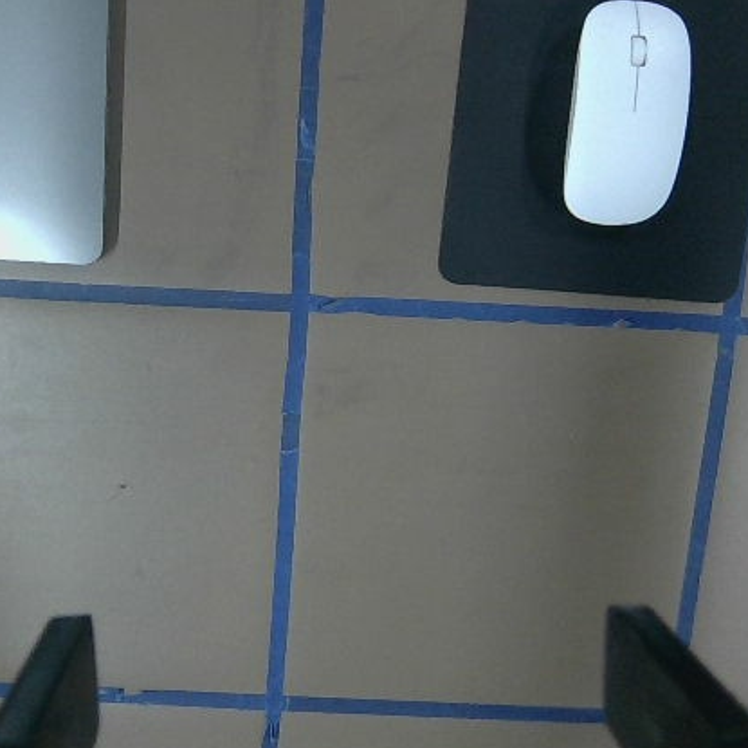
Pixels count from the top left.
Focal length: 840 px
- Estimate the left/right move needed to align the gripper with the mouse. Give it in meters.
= right by 0.161
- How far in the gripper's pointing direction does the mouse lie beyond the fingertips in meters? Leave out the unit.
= 0.277
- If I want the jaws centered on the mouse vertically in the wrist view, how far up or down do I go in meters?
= up by 0.162
